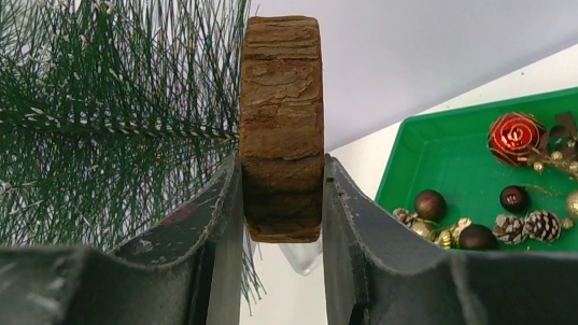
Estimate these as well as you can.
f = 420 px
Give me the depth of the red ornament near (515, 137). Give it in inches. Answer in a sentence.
The range from the camera to the red ornament near (515, 137) is 22.1 in.
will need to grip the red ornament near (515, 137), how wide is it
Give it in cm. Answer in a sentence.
In reality, the red ornament near (515, 137) is 6.2 cm wide.
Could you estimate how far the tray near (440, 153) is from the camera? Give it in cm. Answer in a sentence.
Along the camera's viewing axis, the tray near (440, 153) is 73.2 cm out.
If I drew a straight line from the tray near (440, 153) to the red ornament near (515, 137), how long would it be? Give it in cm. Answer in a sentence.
The real-world distance between the tray near (440, 153) and the red ornament near (515, 137) is approximately 18.0 cm.
